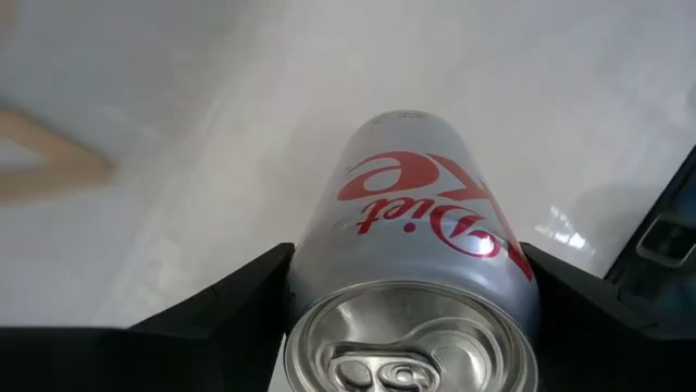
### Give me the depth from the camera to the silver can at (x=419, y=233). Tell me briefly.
About 74 mm.

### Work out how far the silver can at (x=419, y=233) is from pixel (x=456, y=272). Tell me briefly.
11 mm or so.

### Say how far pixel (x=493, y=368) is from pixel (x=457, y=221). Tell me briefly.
34 mm

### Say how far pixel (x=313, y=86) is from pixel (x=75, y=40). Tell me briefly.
Best guess: 186 mm.

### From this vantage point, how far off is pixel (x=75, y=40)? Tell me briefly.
270 mm, roughly.

